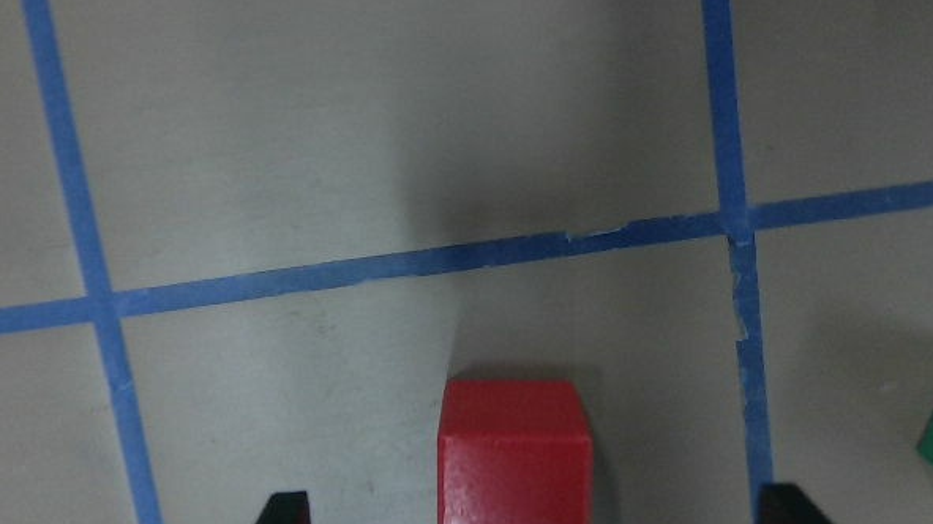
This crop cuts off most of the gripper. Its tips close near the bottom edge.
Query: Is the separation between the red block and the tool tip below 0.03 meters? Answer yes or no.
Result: no
